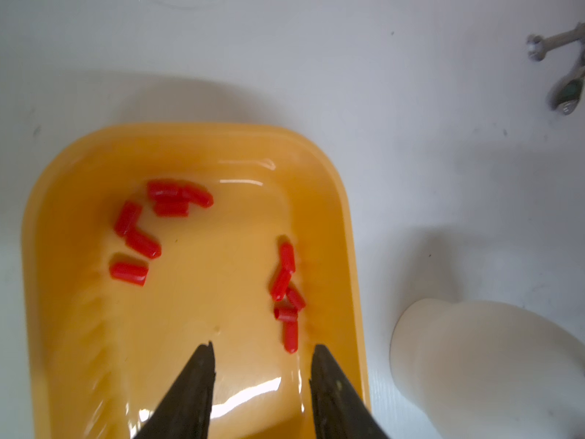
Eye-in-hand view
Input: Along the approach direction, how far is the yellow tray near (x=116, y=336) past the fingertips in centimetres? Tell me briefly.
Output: Something like 5.0cm.
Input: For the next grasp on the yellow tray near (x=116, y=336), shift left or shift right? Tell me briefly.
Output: The answer is left.
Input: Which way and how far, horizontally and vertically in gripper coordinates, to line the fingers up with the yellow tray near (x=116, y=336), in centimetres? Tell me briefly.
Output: The gripper should go 9.8cm left and 5.1cm down.
